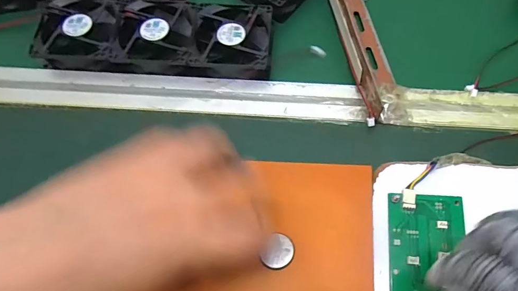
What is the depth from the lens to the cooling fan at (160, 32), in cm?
36.9
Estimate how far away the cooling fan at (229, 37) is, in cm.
36.8
